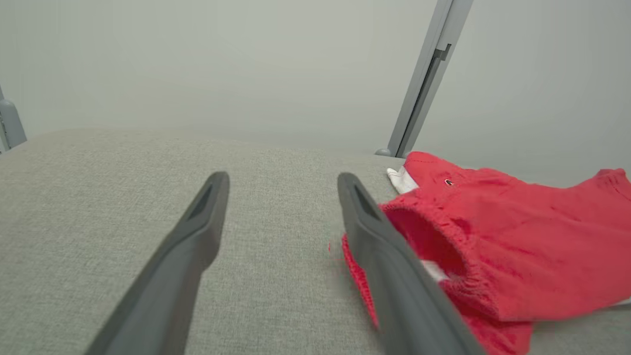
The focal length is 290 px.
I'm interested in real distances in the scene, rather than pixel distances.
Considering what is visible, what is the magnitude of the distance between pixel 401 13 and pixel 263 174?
0.478 meters

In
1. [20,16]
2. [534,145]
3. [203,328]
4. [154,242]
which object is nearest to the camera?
[203,328]

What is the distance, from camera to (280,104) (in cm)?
68.3

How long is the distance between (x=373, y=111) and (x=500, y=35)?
30.3 centimetres

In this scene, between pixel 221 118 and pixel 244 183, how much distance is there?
1.467 feet

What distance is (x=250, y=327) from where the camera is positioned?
18.2 cm

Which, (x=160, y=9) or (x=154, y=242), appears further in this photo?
(x=160, y=9)

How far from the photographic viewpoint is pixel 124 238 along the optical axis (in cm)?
22.1

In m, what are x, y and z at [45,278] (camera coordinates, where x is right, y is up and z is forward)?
(-0.185, -0.071, 0.180)

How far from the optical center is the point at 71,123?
2.275 ft

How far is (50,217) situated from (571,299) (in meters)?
0.413

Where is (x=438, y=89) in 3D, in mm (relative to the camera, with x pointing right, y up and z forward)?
(285, 204, 675)

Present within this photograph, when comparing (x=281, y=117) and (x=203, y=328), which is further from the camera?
(x=281, y=117)

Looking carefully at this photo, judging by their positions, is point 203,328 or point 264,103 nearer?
point 203,328

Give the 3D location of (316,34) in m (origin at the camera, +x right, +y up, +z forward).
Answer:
(0.004, 0.306, 0.598)

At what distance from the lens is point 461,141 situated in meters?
0.751

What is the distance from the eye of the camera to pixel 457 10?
582 millimetres

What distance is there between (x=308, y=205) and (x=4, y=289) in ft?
0.787

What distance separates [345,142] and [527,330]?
1.899 feet

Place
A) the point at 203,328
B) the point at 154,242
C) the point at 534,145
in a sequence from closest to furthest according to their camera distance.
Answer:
the point at 203,328
the point at 154,242
the point at 534,145

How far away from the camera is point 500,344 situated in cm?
19.1

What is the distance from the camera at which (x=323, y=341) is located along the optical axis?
0.184 meters

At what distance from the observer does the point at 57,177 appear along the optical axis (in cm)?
27.2
